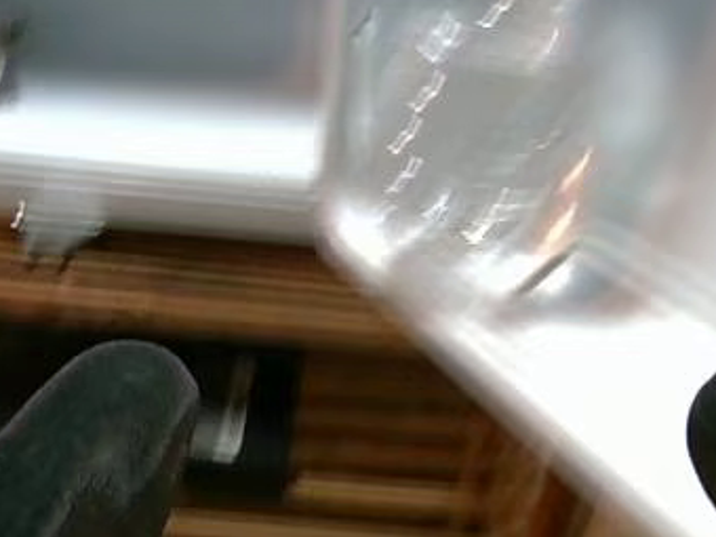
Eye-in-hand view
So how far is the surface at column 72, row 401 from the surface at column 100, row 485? 0.5 inches
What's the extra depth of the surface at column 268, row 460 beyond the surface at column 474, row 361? 11.6 inches
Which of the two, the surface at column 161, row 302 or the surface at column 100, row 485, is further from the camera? the surface at column 161, row 302
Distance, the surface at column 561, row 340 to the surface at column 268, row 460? 13.0 inches
